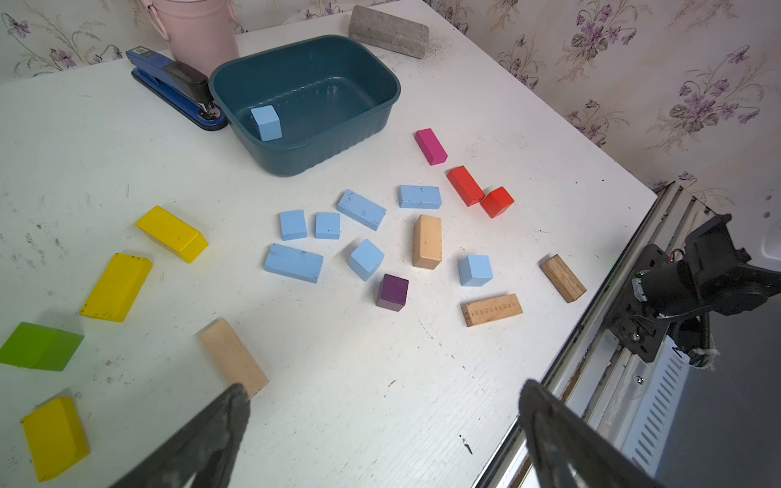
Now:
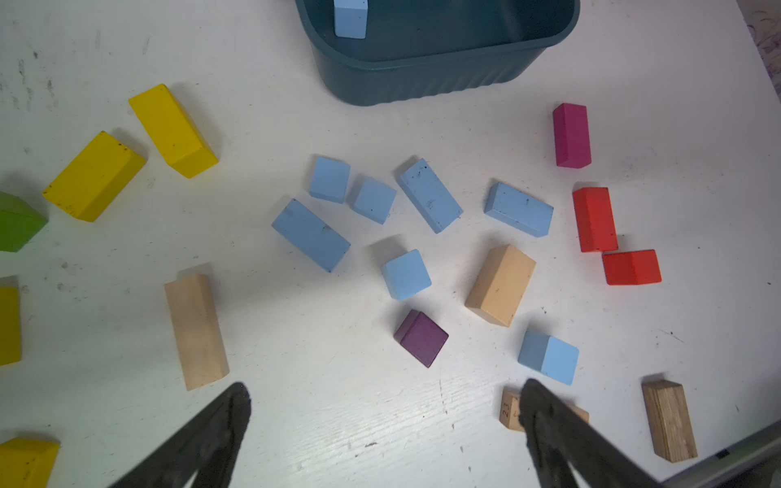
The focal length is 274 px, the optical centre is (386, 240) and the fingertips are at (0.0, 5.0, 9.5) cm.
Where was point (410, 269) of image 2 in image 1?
[367, 251]
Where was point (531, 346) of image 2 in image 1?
[463, 270]
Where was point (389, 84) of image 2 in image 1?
[309, 155]
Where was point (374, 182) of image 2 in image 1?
[323, 213]
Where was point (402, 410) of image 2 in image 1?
[402, 350]
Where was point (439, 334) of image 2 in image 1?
[401, 281]
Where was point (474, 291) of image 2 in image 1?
[414, 253]
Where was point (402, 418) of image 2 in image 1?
[405, 355]
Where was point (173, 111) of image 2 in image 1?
[171, 218]
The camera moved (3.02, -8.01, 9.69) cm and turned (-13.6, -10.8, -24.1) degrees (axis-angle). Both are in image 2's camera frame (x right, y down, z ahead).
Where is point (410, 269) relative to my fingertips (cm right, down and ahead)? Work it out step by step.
Match in image 1: (367, 251)
Lens distortion: small
With the camera's turn undone = (367, 251) rotated by (13.6, 10.8, 24.1) degrees = (429, 189)
Parallax in y = 189 - 269 = -80 px
Pixels from centre = 189 - 240 = -51 px
Depth = (focal length * move down - pixels from centre * move ahead) / parallax = (274 * (-8.01) - (-51) * 9.69) / (-80) = (-2194.74 - (-494.19)) / (-80) = -1700.55 / (-80) = 21.3 cm
Right of the camera ~ 1.9 cm
Down from the camera ~ 2.1 cm
Offset = (right, down, depth) - fingertips = (1.9, 2.1, 21.3) - (0.0, 5.0, 9.5) = (1.9, -2.9, 11.8) cm
Would closing now pinch that exact spot? no
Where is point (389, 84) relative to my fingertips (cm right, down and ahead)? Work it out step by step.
Match in image 1: (309, 155)
Lens distortion: small, but non-square pixels can throw off triangulation
Depth ~ 23.1 cm
Right of the camera ~ 0.2 cm
Down from the camera ~ -12.3 cm
Offset = (right, down, depth) - fingertips = (0.2, -12.3, 23.1) - (0.0, 5.0, 9.5) = (0.2, -17.3, 13.6) cm
Would closing now pinch that exact spot? no
